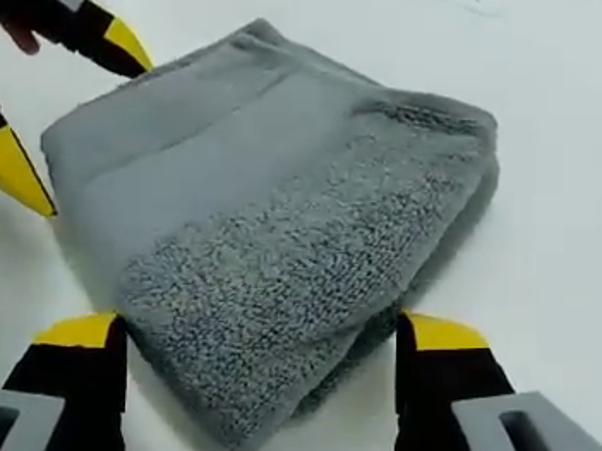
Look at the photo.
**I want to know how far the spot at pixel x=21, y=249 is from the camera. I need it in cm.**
16.4

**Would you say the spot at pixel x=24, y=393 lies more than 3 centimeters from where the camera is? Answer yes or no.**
yes

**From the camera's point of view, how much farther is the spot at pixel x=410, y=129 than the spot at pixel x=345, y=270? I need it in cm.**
3.7

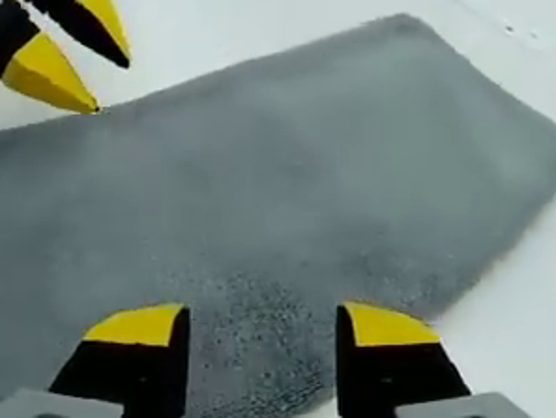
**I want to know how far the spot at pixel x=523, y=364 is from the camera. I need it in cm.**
16.6

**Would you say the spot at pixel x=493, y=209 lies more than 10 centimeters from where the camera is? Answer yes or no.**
yes

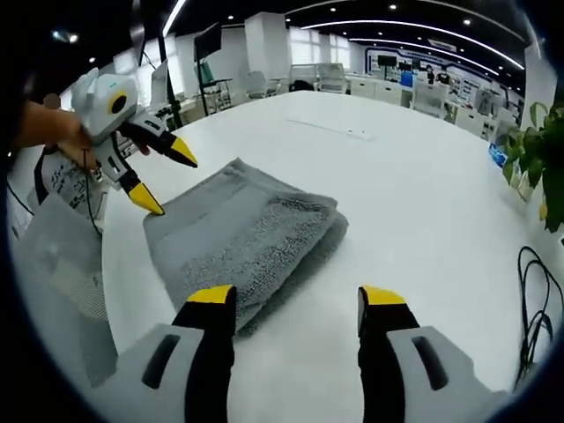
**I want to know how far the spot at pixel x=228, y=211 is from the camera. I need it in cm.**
19.1

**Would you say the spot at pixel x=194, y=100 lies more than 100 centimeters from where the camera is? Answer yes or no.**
yes

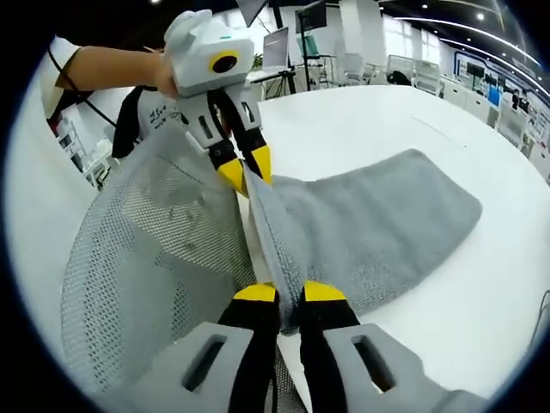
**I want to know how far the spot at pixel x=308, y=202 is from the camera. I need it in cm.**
24.5

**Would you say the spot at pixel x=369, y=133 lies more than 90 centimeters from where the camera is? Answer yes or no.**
no

